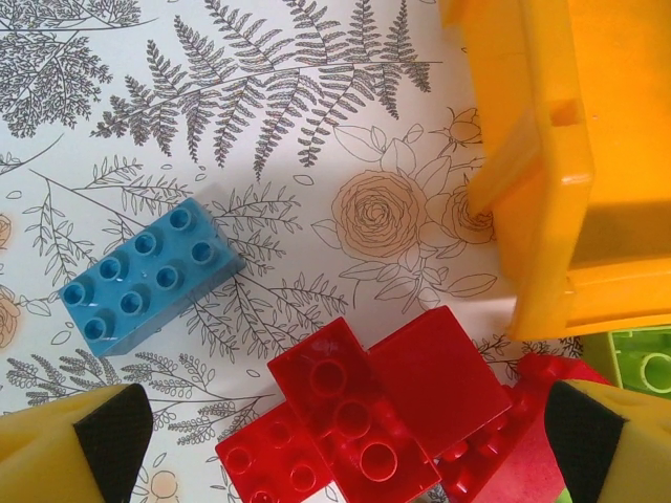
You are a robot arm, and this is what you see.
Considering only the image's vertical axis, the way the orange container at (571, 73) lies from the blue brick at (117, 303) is up.
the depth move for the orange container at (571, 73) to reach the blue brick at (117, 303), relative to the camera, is farther
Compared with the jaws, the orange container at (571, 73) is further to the right in the image.
